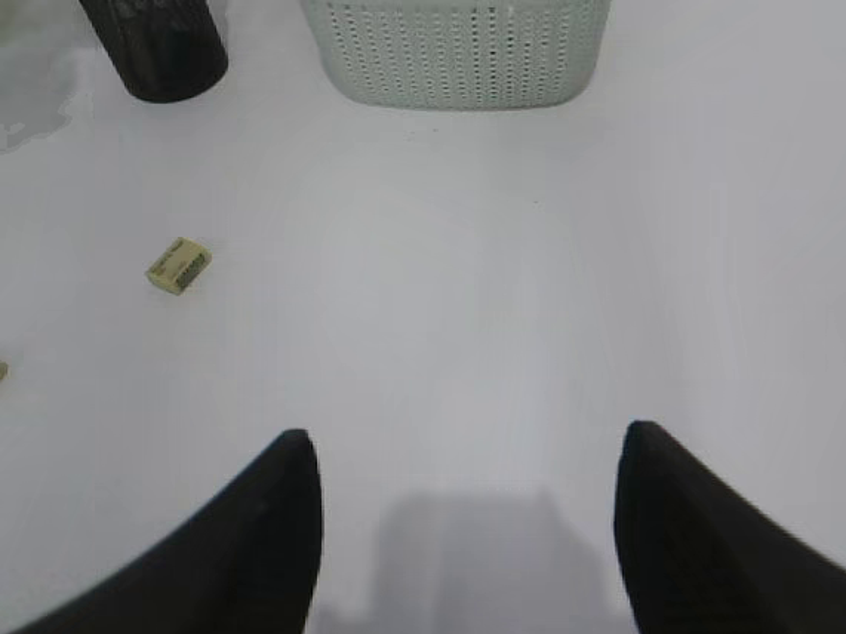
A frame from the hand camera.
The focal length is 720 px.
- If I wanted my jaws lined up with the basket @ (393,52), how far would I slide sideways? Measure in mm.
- Probably 41 mm left.
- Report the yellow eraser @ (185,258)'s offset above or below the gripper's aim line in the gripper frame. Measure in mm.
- It's 65 mm down.
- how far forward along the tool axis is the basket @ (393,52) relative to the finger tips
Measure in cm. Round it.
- Approx. 39 cm.
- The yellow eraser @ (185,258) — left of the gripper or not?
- Yes.
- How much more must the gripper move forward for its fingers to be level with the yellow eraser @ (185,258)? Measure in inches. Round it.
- 12 in or so.
